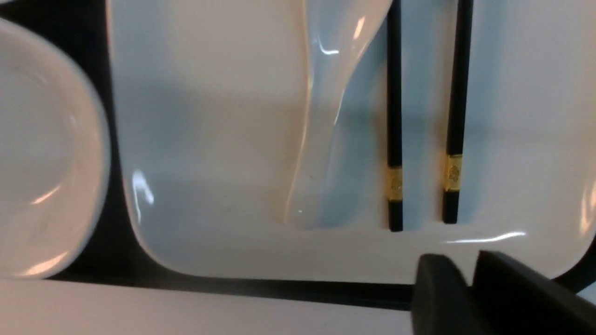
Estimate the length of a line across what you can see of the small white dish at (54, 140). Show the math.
Physical size ≈ 11.6 cm
Opposite edges: (54, 47), (54, 273)
Size in the image = 273 − 47 = 226 px
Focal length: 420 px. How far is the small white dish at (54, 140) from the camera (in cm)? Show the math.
Distance from the camera = focal length × physical size ÷ size in the image = 420 × 11.6 ÷ 226 = 21.6 cm
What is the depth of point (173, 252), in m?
0.224
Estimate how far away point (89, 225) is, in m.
0.213
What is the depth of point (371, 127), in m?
0.209
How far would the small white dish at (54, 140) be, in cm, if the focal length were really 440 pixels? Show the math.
Distance from the camera = focal length × physical size ÷ size in the image = 440 × 11.6 ÷ 226 = 22.6 cm
